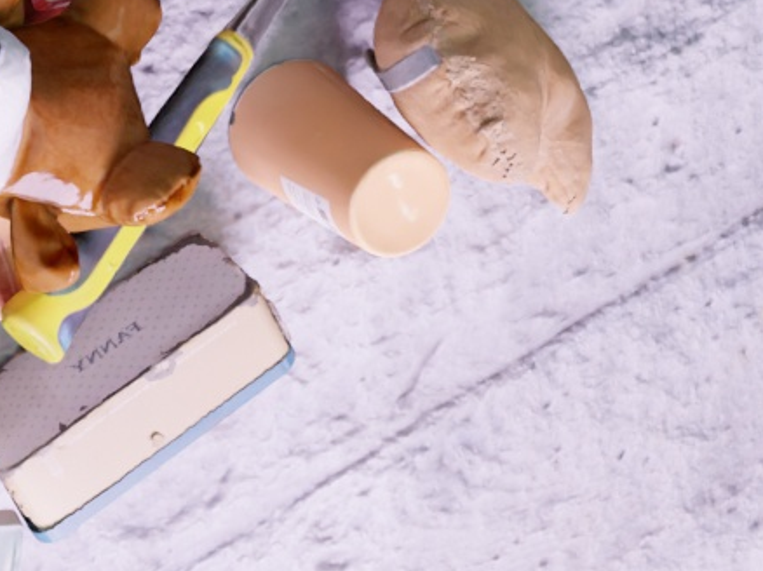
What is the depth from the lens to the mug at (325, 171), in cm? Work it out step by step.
Edge pixels: (243, 94), (443, 222)
True span across the line of sight ≈ 12.6 cm
Span in the image = √((443 - 243)² + (222 - 94)²) = 237 px
Focal length ≈ 1600 px
Depth = focal length · true span / span in the image = 1600 · 12.6 / 237 = 85.1 cm
